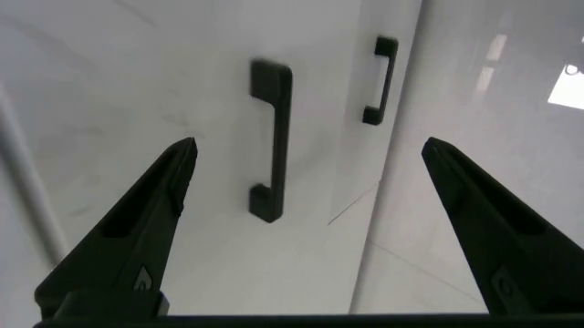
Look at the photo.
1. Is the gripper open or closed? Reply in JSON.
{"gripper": "open"}
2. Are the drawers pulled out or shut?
They look shut
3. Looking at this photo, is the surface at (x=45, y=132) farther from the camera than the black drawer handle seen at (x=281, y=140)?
nope
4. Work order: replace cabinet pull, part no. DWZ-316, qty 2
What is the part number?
The part number is DWZ-316.
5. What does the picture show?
A gripper's two dark fingers face a pale, glossy surface with black handles on it.
